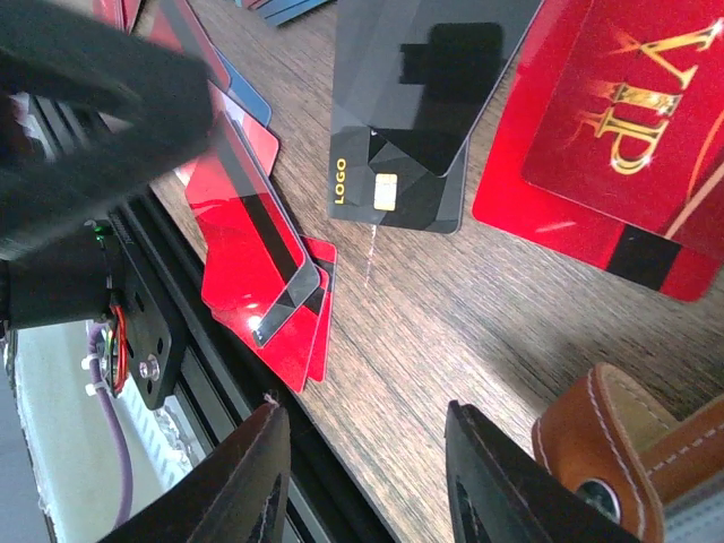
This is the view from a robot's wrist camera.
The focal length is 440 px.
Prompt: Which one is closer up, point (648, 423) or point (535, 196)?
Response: point (648, 423)

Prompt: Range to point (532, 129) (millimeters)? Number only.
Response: 104

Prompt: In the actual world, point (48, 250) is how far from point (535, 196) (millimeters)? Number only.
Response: 271

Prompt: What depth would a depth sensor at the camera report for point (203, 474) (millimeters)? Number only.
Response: 63

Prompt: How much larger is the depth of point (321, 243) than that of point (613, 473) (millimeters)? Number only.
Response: 87

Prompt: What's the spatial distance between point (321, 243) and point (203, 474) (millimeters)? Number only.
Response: 105

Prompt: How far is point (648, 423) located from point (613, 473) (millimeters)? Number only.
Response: 17

